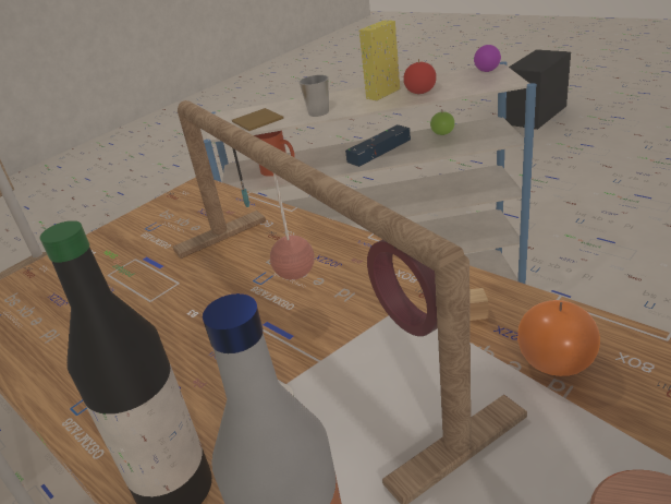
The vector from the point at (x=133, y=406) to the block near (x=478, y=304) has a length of 17 in.
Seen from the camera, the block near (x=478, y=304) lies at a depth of 28 in.
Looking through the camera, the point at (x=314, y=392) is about 26 in away.
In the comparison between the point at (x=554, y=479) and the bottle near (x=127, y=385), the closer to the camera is the bottle near (x=127, y=385).
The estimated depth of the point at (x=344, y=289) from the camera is 32 in.
